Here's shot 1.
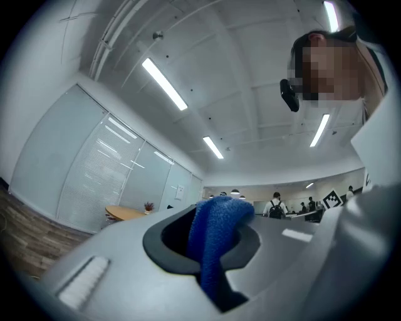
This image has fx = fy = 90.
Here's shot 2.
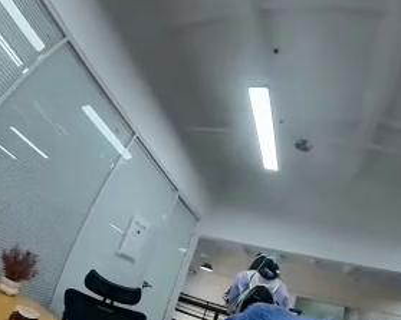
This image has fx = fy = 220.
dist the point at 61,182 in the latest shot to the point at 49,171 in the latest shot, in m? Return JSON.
{"answer_m": 0.13}

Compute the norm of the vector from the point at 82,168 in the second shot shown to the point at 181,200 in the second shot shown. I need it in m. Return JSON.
{"answer_m": 1.69}

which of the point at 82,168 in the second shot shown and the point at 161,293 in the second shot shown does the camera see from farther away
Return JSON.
{"answer": "point at 161,293 in the second shot shown"}

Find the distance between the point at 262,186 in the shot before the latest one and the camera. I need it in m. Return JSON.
{"answer_m": 3.19}

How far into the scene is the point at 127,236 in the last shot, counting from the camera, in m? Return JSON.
{"answer_m": 2.26}

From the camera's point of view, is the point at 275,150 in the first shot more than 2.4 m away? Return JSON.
{"answer": true}

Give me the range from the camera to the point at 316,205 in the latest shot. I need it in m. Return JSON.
{"answer_m": 3.26}

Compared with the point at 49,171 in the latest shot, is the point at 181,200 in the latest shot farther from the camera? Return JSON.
{"answer": true}

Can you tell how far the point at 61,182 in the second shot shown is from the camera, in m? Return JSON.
{"answer_m": 1.64}

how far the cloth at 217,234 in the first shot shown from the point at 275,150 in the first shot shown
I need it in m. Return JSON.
{"answer_m": 4.60}

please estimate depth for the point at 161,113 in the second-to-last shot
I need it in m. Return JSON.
{"answer_m": 2.79}

